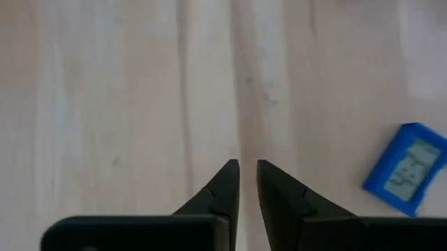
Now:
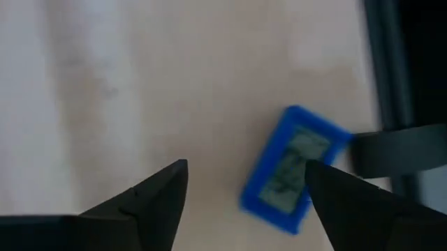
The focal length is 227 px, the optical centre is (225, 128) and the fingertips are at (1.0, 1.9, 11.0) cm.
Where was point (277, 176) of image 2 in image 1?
[398, 173]
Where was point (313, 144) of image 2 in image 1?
[426, 152]
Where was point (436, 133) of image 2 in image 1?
out of view
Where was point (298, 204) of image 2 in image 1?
[415, 195]
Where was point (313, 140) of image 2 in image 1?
[427, 149]
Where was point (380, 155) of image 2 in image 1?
out of view
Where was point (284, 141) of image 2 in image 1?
[403, 149]
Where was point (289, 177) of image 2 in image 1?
[407, 174]
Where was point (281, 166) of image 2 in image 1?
[401, 167]
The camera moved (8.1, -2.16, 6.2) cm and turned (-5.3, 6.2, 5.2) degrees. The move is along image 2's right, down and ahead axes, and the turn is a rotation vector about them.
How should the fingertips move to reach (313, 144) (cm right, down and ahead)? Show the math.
In image 1: (426, 152)
Lens distortion: small
Without the rotation = (426, 152) rotated by (5.3, -6.2, -5.2) degrees = (386, 114)
Parallax in x = 386 - 313 = 73 px
Pixels from centre = 386 - 225 = 161 px
Depth = (focal length * move right - pixels from centre * move ahead) / parallax = (227 * 8.1 - 161 * 6.2) / 73 = (1838.7 - 998.2) / 73 = 840.5 / 73 = 11.5 cm
Right of the camera = (x - centre x) * depth / focal length = (313 - 225) * 11.5 / 227 = 4.5 cm
Down from the camera = (y - centre y) * depth / focal length = (144 - 128) * 11.5 / 227 = 0.8 cm
From the fingertips = (right, down, depth) - fingertips = (4.5, 0.8, 11.5) - (1.0, 1.9, 11.0) = (3.5, -1.1, 0.5) cm
Is that point where the fingertips would close? maybe
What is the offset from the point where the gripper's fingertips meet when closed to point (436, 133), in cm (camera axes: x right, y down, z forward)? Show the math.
In image 1: out of view, so can't triangulate
Estimated depth ~ 12.1 cm
Right of the camera ~ 11.4 cm
Down from the camera ~ 0.3 cm
From the fingertips = (right, down, depth) - fingertips = (11.4, 0.3, 12.1) - (1.0, 1.9, 11.0) = (10.4, -1.6, 1.1) cm
Is that point where the fingertips would close? no
